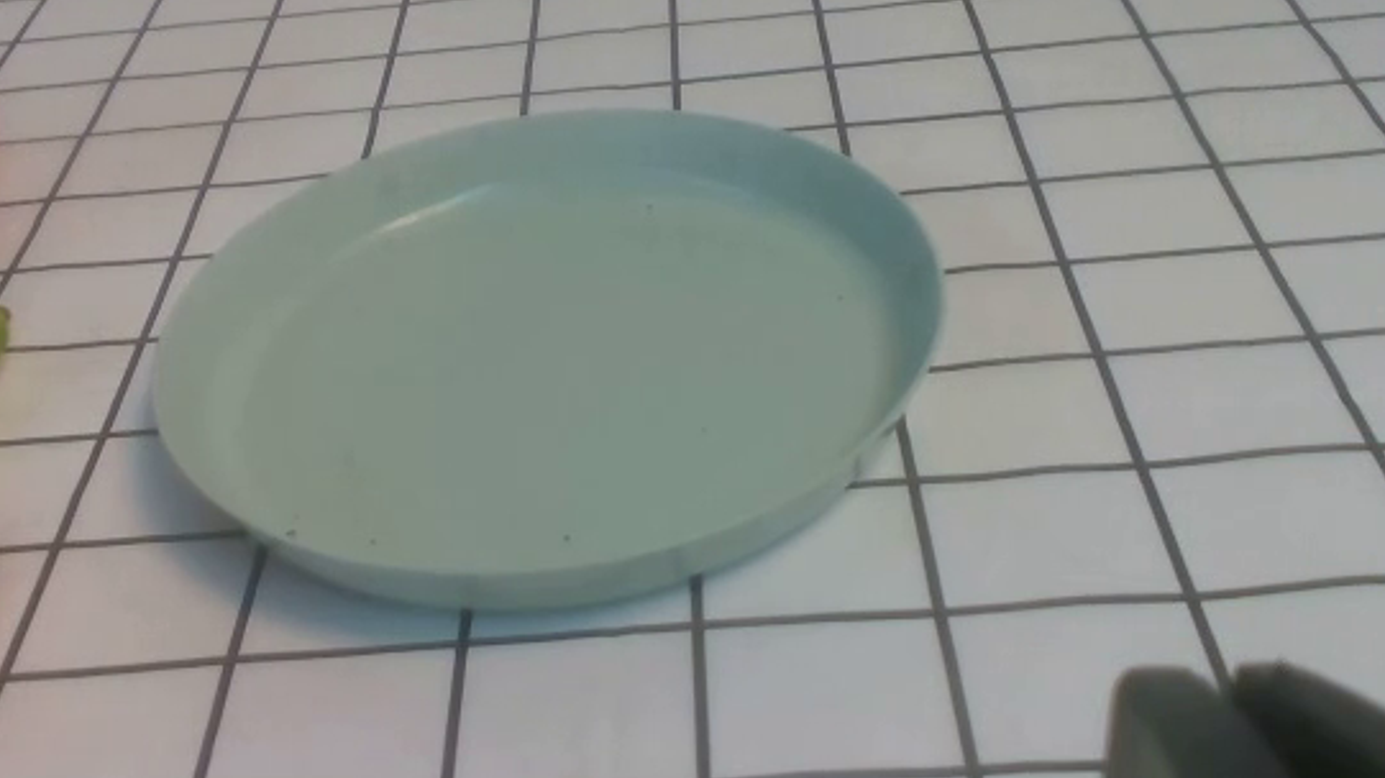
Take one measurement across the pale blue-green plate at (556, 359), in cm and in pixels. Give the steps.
Real span ≈ 18.1 cm
Opposite edges: (157, 410), (939, 313)
Span in pixels = sqrt((939 - 157)^2 + (410 - 313)^2) = 788 px
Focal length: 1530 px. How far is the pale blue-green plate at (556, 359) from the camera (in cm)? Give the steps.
Distance from the camera = focal length * real span / span in pixels = 1530 * 18.1 / 788 = 35.1 cm
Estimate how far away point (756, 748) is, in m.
0.29
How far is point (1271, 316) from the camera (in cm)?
37.5
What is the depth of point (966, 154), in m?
0.45
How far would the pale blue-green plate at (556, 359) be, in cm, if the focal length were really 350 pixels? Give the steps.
Distance from the camera = focal length * real span / span in pixels = 350 * 18.1 / 788 = 8.0 cm
